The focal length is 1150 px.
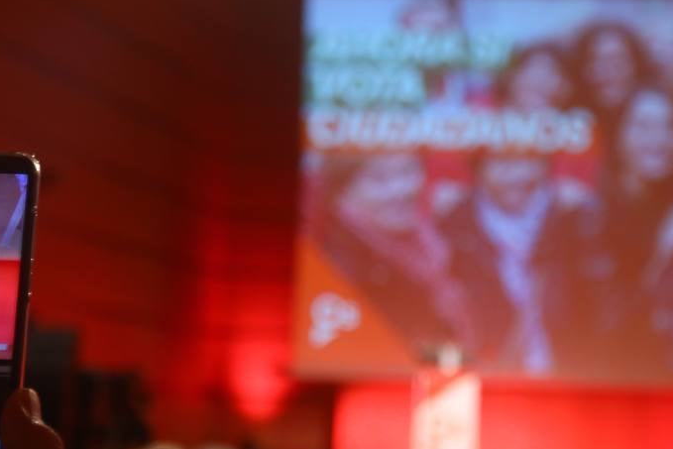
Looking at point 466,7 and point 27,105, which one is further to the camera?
point 466,7

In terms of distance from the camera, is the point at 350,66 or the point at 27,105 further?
the point at 350,66

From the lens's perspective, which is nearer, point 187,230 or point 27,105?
point 27,105

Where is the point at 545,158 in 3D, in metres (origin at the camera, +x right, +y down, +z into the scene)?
(1.59, -0.50, 8.73)

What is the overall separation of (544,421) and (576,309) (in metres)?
1.33

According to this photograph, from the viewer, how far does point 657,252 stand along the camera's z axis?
8504 mm

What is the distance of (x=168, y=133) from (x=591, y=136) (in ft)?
10.8

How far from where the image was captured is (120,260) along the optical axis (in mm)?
8414

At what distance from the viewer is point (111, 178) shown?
8344mm

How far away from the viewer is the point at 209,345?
987cm

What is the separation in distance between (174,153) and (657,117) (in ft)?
12.4

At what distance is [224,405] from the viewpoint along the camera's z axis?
9.75m

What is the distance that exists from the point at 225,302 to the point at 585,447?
328 centimetres

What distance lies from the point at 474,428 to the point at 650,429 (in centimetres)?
252

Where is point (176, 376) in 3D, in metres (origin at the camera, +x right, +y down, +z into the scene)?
(-1.27, 1.21, 9.18)

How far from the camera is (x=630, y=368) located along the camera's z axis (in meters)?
8.45

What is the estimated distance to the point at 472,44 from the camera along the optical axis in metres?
8.94

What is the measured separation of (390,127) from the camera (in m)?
8.91

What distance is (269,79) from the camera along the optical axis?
10.1 m

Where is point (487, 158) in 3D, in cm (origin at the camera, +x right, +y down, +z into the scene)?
(115, -51, 880)

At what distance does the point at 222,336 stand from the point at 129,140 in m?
2.13
